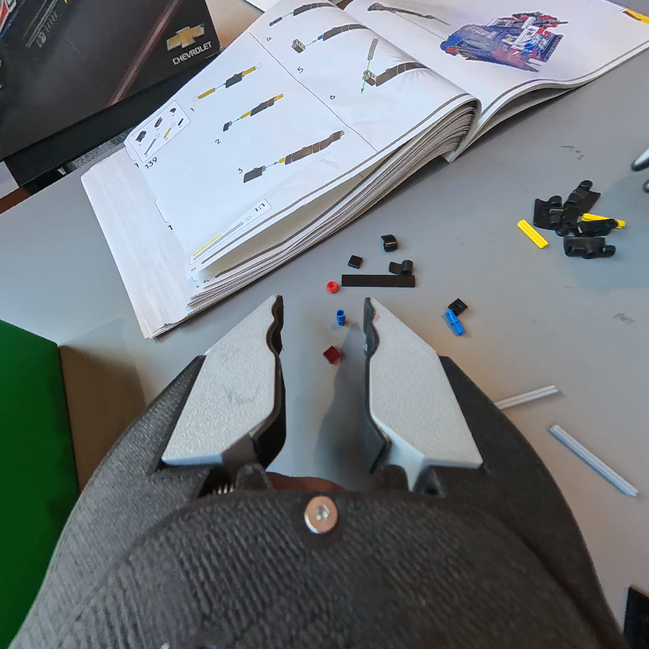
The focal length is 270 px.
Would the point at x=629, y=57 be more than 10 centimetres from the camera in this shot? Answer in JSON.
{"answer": true}
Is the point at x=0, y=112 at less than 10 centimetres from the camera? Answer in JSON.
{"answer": false}
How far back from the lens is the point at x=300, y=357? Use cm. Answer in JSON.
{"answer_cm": 17}
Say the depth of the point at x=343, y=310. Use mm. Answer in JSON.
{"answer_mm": 176}
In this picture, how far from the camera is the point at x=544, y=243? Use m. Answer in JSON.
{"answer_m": 0.18}
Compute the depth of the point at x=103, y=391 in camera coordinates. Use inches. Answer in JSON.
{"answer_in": 7}
